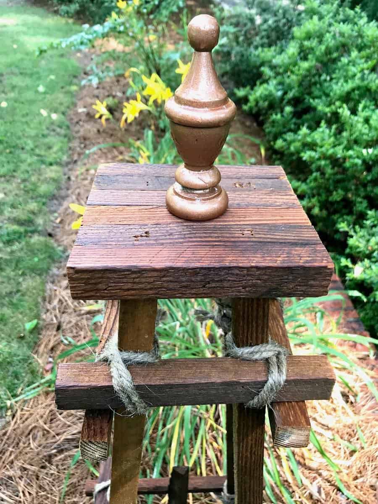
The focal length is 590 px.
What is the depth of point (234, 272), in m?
0.414
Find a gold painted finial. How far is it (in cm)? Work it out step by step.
Location: (200, 129)
Opposite edges: (195, 219), (204, 14)
Span in pixels = sqrt((204 - 195)^2 + (219 - 14)^2) = 205 px
Actual span ≈ 14.9 cm
Depth = focal length * actual span / span in pixels = 590 * 14.9 / 205 = 42.9 cm
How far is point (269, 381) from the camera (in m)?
0.464
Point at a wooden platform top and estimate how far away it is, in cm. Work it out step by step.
Location: (190, 248)
Opposite edges: (77, 236), (323, 246)
Span in pixels = sqrt((323 - 77)^2 + (246 - 236)^2) = 246 px
Actual span ≈ 18.0 cm
Depth = focal length * actual span / span in pixels = 590 * 18.0 / 246 = 43.2 cm
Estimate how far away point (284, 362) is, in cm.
46.9
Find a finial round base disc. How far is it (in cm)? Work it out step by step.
Location: (196, 203)
Opposite edges: (166, 201), (227, 204)
Span in pixels = sqrt((227 - 166)^2 + (204 - 201)^2) = 61 px
Actual span ≈ 4.8 cm
Depth = focal length * actual span / span in pixels = 590 * 4.8 / 61 = 46.4 cm
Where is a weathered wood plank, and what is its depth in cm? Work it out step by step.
Location: (192, 381)
Opposite edges: (55, 387), (333, 377)
Span in pixels = sqrt((333 - 55)^2 + (387 - 377)^2) = 278 px
Actual span ≈ 22.0 cm
Depth = focal length * actual span / span in pixels = 590 * 22.0 / 278 = 46.7 cm
